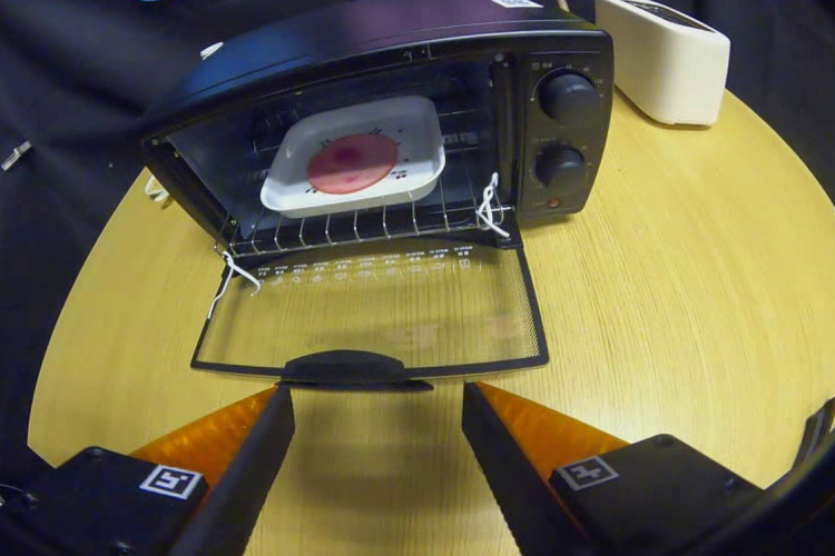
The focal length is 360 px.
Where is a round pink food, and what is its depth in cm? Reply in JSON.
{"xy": [351, 162], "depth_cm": 30.4}
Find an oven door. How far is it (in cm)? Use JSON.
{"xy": [374, 314], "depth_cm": 29.2}
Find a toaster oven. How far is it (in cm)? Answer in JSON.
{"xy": [369, 32], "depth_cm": 20.4}
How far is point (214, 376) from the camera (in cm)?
29.2
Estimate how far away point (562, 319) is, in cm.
24.2
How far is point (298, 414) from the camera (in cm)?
25.0
